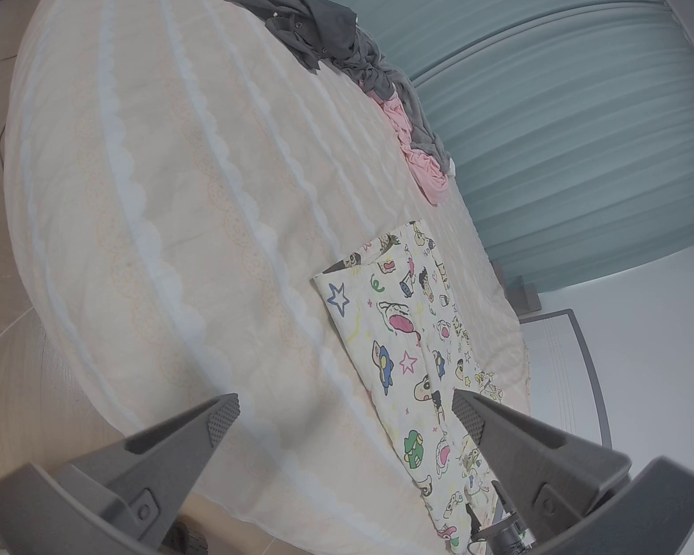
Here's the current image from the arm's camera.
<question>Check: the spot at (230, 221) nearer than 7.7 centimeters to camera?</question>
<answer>nope</answer>
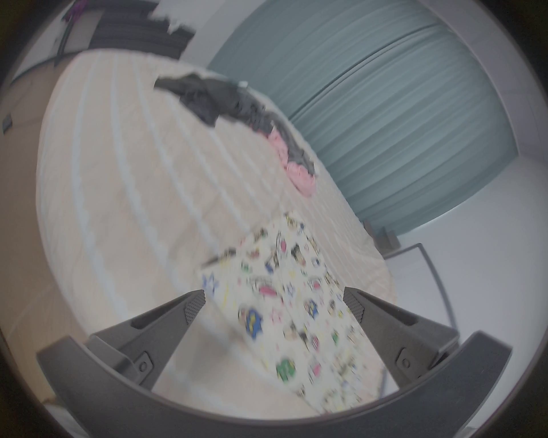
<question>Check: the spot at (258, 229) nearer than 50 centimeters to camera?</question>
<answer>yep</answer>
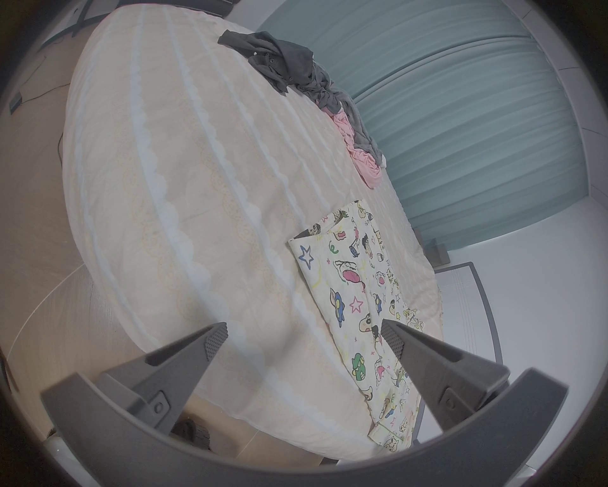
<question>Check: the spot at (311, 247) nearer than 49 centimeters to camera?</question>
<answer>yep</answer>
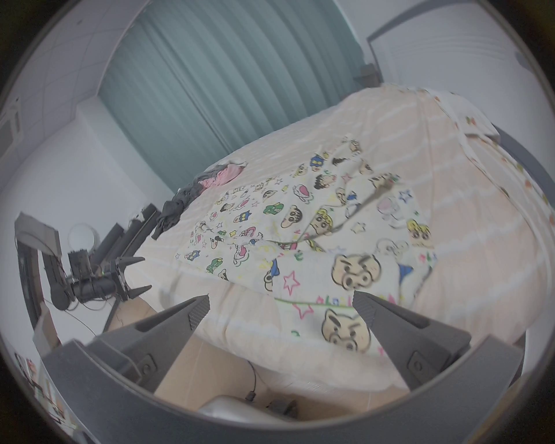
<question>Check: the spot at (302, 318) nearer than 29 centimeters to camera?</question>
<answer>yep</answer>
